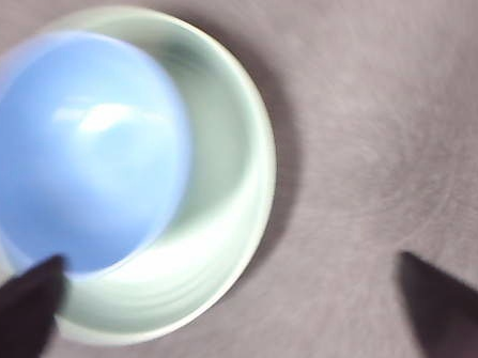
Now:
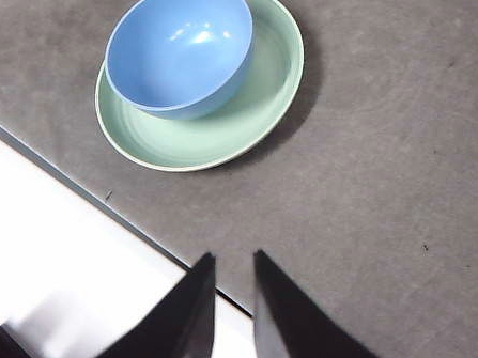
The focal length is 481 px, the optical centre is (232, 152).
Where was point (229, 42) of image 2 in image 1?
[157, 113]
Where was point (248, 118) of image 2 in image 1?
[205, 231]
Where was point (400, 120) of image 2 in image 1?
[427, 229]
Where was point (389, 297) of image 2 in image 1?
out of view
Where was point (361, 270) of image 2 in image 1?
out of view
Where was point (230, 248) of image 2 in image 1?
out of view
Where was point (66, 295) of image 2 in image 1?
out of view
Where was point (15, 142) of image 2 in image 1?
out of view
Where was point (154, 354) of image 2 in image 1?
on the gripper
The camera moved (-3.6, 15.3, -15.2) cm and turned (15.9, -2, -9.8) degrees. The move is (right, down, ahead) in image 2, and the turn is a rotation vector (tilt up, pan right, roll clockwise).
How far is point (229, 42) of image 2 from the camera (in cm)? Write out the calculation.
In image 1: (157, 113)
Lens distortion: small
Corrected for the turn = (157, 113) rotated by (-15.9, 2, 9.8) degrees = (170, 236)
Parallax in y = 236 - 42 = 194 px
Pixels from centre = 236 - 152 = 84 px
Depth = (focal length * move down - pixels from centre * move ahead) / parallax = (481 * 15.3 - 84 * (-15.2)) / 194 = (7359.3 - (-1276.8)) / 194 = 8636.1 / 194 = 44.5 cm
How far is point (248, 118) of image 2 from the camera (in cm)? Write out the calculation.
In image 1: (205, 231)
Lens distortion: small
Corrected for the turn = (205, 231) rotated by (-15.9, 2, 9.8) degrees = (194, 373)
Parallax in y = 373 - 118 = 255 px
Pixels from centre = 373 - 152 = 221 px
Depth = (focal length * move down - pixels from centre * move ahead) / parallax = (481 * 15.3 - 221 * (-15.2)) / 255 = (7359.3 - (-3359.2)) / 255 = 10718.5 / 255 = 42.0 cm
